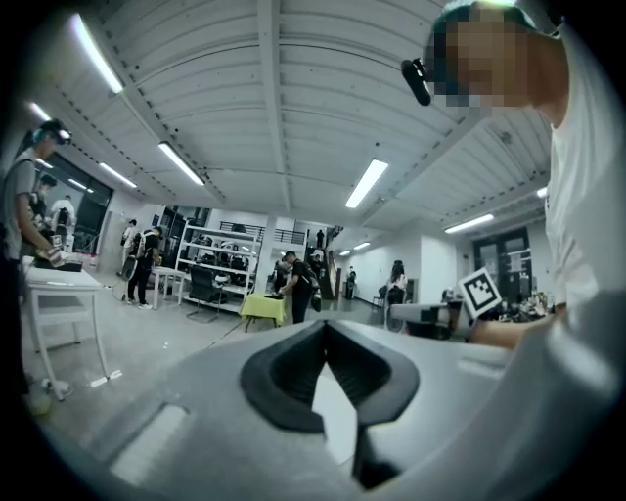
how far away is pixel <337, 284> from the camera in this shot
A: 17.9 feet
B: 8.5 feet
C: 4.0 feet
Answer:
A
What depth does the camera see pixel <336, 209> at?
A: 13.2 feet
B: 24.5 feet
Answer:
A
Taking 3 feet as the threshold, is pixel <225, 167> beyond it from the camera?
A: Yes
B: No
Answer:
A
